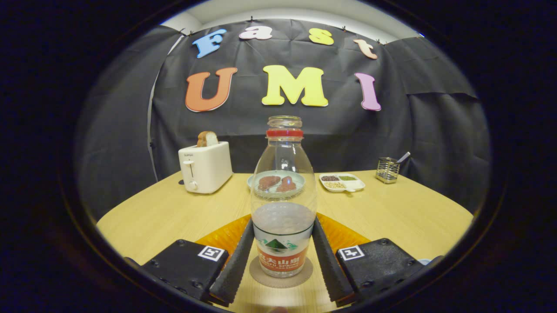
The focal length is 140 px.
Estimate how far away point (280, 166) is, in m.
0.105
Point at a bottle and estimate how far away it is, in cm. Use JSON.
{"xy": [283, 181], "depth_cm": 10.3}
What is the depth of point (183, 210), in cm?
28.5
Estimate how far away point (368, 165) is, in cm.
75.7
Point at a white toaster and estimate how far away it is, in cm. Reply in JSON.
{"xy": [206, 166], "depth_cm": 38.2}
